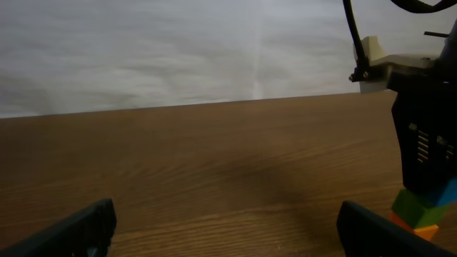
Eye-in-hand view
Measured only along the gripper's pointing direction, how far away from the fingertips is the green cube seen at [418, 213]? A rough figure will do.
10 centimeters.

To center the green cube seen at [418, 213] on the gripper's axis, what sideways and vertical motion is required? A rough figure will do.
Right: 18 centimeters and down: 9 centimeters.

